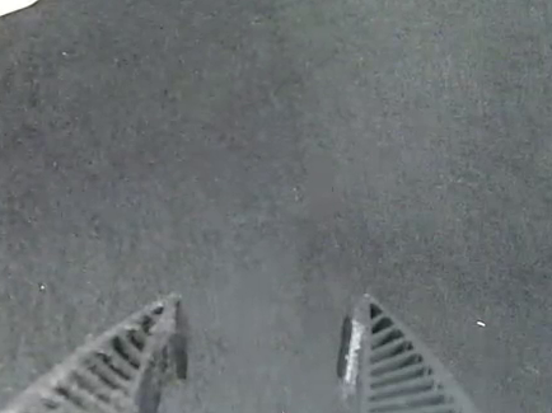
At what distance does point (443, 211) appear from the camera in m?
0.213

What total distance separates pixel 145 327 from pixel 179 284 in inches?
3.14

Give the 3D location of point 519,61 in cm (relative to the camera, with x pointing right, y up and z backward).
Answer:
(8.9, 5.3, -22.4)

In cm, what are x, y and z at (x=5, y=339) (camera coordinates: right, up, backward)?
(-9.3, -4.6, -19.0)

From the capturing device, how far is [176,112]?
8.24 inches

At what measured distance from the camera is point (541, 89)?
223mm

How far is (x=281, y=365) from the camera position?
19.8 cm

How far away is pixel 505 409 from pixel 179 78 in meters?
0.162

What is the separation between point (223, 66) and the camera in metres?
0.214

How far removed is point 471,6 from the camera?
0.225m

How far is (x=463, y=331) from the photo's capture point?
0.677 ft

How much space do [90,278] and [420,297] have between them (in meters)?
0.115

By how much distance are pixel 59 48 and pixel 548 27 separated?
0.594 feet

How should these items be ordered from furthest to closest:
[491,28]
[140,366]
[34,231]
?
[491,28] > [34,231] > [140,366]

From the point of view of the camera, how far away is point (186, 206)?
20.4cm

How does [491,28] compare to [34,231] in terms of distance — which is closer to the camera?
[34,231]

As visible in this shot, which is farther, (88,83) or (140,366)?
(88,83)

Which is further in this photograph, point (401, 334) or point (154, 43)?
point (154, 43)

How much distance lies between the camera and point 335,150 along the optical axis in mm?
213

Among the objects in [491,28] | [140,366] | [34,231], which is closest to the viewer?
[140,366]

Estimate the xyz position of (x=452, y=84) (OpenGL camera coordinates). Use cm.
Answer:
(6.4, 4.5, -22.1)

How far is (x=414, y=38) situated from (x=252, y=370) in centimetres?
13.4

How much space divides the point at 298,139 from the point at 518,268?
90mm
